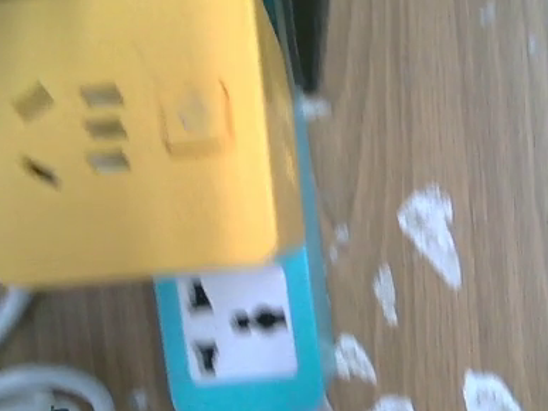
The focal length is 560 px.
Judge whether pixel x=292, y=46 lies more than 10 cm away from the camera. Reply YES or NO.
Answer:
YES
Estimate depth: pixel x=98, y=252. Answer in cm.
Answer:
11.0 cm
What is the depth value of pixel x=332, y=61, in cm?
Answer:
19.4 cm
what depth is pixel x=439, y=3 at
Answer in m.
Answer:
0.187 m
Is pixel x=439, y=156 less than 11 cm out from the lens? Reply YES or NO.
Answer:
NO
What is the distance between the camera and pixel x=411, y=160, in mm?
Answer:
188 mm
